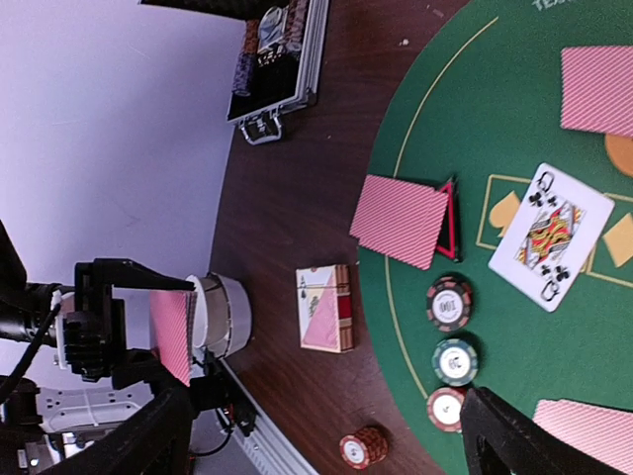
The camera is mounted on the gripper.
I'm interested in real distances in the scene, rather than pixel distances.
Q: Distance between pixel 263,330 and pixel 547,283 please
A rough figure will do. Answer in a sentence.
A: The 3D distance between pixel 263,330 and pixel 547,283 comes to 38 centimetres.
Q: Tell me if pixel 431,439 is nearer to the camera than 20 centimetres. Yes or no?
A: no
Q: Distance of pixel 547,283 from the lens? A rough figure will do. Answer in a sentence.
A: Judging by eye, pixel 547,283 is 20 centimetres from the camera.
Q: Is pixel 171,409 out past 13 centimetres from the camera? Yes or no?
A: no
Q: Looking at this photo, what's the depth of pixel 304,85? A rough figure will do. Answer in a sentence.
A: Relative to the camera, pixel 304,85 sits at a depth of 39 centimetres.
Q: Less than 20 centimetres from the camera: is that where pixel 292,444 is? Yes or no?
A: no
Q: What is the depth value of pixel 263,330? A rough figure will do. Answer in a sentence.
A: The distance from the camera to pixel 263,330 is 47 centimetres.
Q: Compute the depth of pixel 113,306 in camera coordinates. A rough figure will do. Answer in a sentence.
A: The distance between the camera and pixel 113,306 comes out to 26 centimetres.
